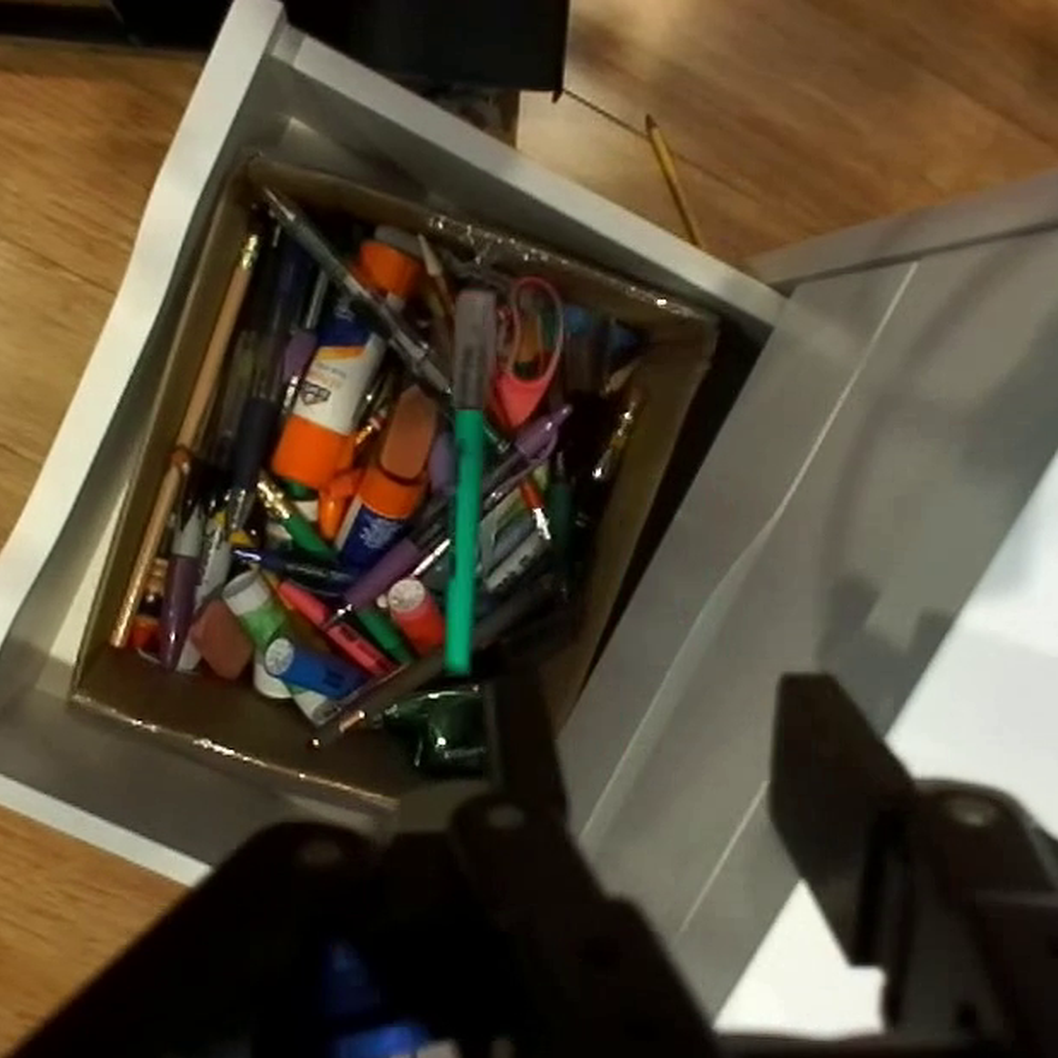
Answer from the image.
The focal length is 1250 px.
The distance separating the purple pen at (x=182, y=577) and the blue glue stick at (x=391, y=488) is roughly 9.8 cm.
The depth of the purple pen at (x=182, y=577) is 54.3 cm.
